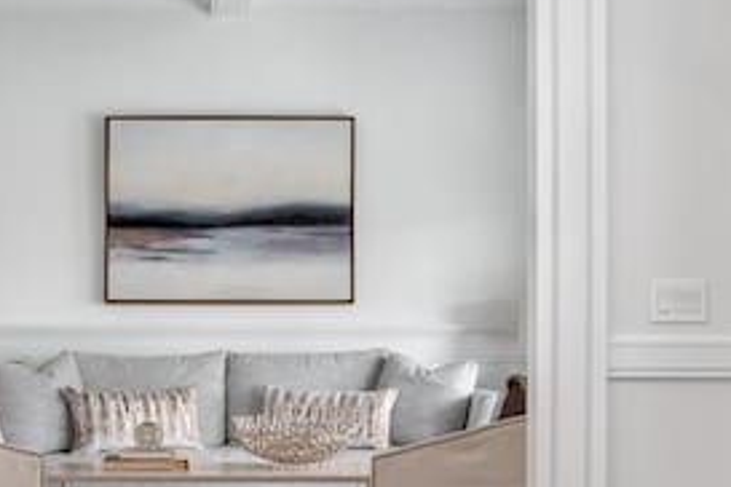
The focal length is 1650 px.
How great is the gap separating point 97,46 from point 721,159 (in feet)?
13.9

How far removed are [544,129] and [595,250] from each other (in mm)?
338

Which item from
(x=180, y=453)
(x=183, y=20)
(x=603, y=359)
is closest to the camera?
(x=603, y=359)

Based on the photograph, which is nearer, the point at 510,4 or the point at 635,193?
the point at 635,193

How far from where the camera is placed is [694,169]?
4.38 meters

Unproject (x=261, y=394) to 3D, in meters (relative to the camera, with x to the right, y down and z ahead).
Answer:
(-0.48, 0.69, 7.52)

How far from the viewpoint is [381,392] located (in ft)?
24.3

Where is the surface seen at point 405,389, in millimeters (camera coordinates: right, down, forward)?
(180, 655, 7411)

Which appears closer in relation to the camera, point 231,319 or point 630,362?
point 630,362

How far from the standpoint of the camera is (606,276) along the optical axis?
4331 mm

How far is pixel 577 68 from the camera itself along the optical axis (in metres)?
4.35

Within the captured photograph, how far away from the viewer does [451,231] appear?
26.4 feet

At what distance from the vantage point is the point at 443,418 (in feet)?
24.1

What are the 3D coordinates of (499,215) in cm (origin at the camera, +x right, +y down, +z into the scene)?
(64, -13, 810)

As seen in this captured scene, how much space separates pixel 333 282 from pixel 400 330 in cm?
39

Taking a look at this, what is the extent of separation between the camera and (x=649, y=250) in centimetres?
436

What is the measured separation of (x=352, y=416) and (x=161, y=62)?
1983 millimetres

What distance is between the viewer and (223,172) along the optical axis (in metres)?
7.91

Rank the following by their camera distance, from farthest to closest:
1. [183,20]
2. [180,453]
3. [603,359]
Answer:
[183,20] > [180,453] > [603,359]

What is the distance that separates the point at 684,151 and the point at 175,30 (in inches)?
159

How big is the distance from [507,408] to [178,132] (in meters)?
2.69

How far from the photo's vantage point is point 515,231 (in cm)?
808

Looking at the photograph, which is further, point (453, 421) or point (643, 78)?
point (453, 421)
